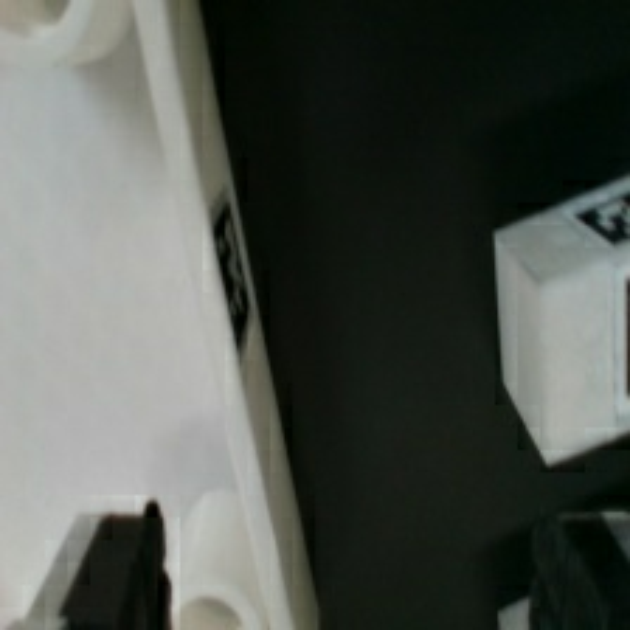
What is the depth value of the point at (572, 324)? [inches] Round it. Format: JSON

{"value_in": 4}

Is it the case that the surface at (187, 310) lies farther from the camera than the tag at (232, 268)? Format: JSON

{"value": true}

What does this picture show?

A large white panel-like part with a raised edge and a white block, both carrying black-and-white tags, sit on a dark surface, with dark gripper fingers at the bottom of the view.

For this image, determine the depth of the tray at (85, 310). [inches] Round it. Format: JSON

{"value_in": 5}

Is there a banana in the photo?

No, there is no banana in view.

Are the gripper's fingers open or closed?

The fingers are spread open.

